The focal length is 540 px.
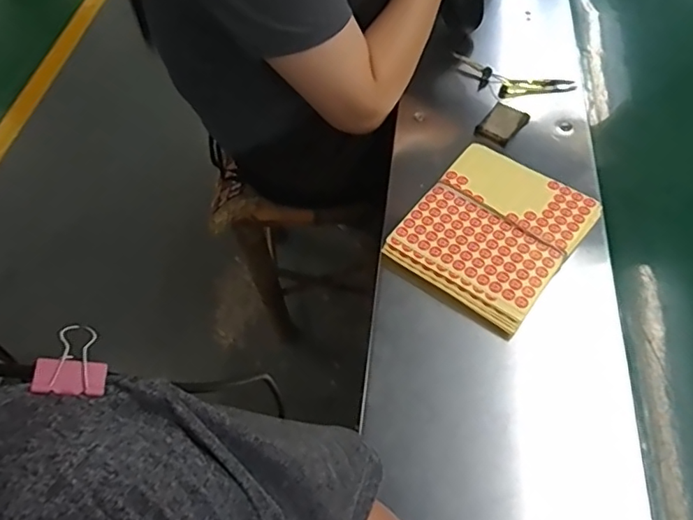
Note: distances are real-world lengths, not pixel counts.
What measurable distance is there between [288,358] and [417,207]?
81.7 centimetres

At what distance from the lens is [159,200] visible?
1816mm

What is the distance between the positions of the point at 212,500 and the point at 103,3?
2.399 meters

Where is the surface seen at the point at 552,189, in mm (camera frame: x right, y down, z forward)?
(229, -79, 598)

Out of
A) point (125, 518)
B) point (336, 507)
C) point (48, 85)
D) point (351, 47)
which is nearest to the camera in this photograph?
point (125, 518)

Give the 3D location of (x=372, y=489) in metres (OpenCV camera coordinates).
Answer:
(0.018, 0.157, 0.369)

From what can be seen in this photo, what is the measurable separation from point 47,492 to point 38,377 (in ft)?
0.172

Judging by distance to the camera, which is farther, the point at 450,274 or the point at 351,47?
the point at 351,47

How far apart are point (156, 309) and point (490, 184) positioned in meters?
1.496

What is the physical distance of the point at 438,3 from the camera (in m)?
0.661

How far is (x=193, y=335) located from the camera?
1.375 metres

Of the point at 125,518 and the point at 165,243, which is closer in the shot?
the point at 125,518

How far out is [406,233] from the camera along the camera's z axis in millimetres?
571

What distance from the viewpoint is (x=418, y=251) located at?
560mm

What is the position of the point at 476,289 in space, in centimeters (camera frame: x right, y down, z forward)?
(12.9, 2.9, 53.5)

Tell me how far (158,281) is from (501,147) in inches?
58.48

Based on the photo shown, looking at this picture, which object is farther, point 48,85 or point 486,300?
point 48,85

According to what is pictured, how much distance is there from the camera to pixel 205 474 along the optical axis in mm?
228

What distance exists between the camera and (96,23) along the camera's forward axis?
2108 millimetres

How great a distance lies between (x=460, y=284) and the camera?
1.772ft

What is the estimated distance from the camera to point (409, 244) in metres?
0.565

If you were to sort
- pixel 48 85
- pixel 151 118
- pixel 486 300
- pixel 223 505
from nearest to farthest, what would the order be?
pixel 223 505
pixel 486 300
pixel 151 118
pixel 48 85

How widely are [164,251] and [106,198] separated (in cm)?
25.3
